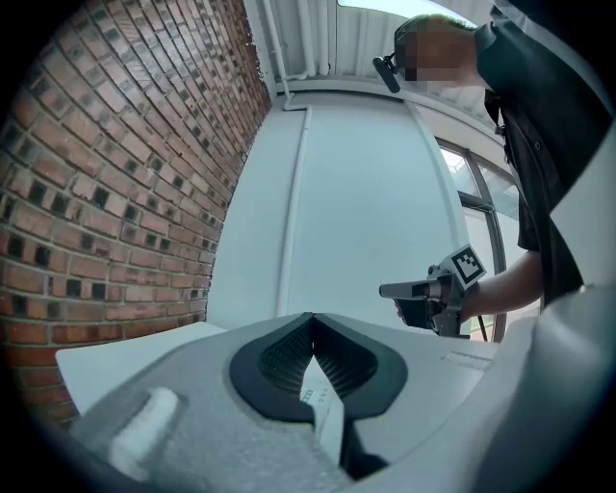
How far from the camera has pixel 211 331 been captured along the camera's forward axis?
0.483 meters

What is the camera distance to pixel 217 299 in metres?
0.627

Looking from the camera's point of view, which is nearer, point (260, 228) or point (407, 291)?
point (407, 291)

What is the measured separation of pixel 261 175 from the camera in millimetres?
807

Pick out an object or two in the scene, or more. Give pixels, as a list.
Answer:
- pack [322, 409]

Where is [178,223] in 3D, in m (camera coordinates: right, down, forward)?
(-0.520, -0.069, 0.453)

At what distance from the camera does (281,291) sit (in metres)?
0.603

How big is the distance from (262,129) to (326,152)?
0.597 metres

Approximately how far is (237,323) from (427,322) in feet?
2.370

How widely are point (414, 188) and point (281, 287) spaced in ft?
2.936

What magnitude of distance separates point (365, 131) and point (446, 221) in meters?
0.808

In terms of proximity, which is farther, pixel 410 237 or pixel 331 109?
pixel 331 109

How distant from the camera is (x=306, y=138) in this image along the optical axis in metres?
0.849

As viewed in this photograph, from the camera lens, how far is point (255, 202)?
29.79 inches

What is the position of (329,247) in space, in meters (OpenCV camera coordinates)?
(0.084, 0.030, 0.661)

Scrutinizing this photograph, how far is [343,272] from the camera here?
62.7 centimetres

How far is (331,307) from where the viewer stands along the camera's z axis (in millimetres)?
588

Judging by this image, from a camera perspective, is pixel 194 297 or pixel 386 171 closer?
pixel 194 297
